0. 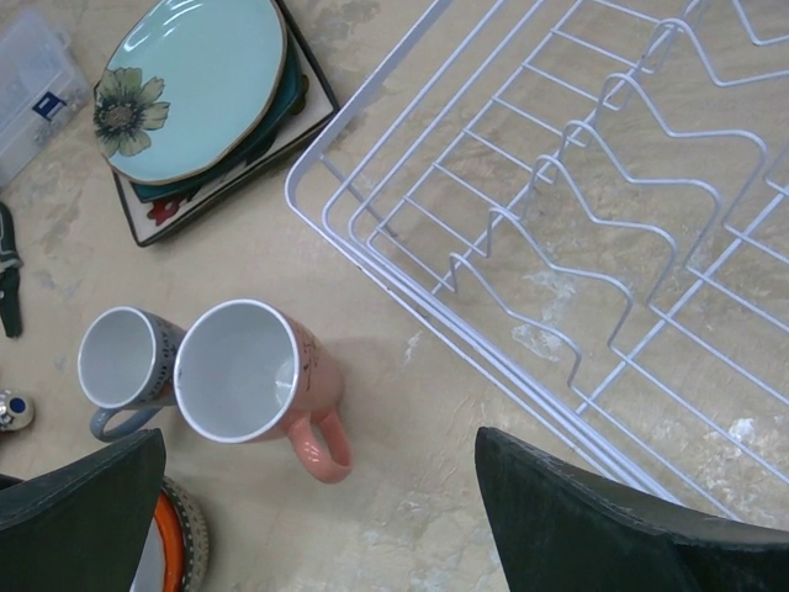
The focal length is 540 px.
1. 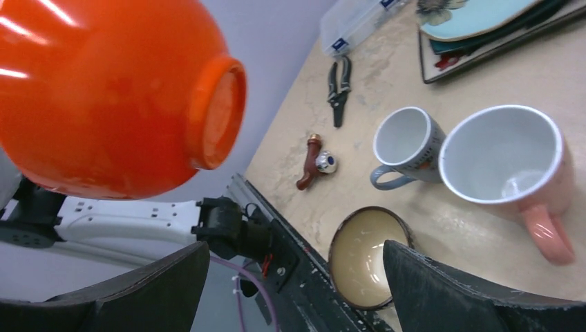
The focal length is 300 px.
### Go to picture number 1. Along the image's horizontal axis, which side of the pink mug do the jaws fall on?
left

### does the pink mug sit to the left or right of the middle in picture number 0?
left

